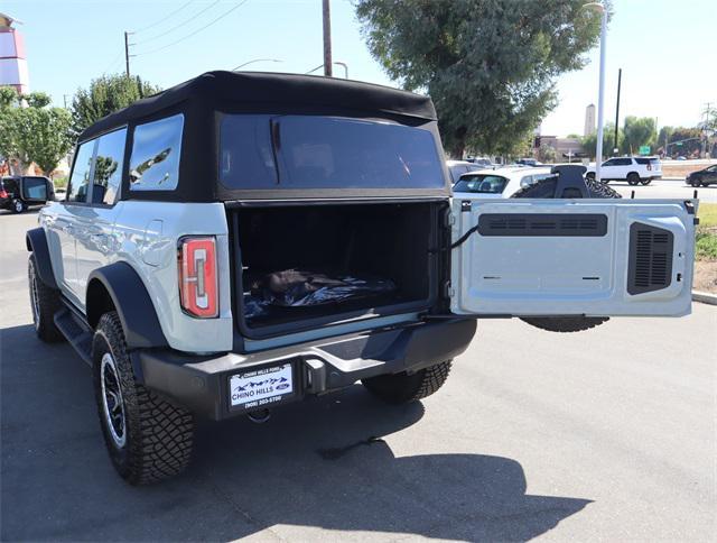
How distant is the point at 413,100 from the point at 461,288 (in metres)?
1.20

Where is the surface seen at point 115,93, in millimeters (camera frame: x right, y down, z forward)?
(-16052, -11752, 39344)

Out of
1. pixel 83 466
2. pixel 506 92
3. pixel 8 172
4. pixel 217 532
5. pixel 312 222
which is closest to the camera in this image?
pixel 217 532

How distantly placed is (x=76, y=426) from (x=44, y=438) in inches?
8.3

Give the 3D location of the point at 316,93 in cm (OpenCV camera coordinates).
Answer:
(-22, -95, 318)

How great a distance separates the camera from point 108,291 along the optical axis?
10.4 feet

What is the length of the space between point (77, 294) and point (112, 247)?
1270mm

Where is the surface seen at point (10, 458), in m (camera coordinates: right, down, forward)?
(-2.07, 1.11, 3.53)

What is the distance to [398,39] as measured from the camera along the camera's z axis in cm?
2275

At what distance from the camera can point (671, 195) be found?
24.6m

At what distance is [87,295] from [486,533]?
2613mm

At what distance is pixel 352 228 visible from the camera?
4.44 m

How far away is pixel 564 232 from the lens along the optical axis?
3.21 meters

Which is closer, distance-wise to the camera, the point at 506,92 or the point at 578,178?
the point at 578,178

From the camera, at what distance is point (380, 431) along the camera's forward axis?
386cm

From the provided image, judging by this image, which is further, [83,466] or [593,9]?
[593,9]

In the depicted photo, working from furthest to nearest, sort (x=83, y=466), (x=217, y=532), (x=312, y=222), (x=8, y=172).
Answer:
(x=8, y=172) → (x=312, y=222) → (x=83, y=466) → (x=217, y=532)

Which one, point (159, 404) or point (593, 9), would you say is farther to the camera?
point (593, 9)

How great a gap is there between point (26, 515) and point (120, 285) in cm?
122

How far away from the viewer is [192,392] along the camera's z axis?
2.66 meters

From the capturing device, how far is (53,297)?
559cm

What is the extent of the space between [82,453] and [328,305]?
174 centimetres

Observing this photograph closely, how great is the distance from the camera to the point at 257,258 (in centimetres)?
448
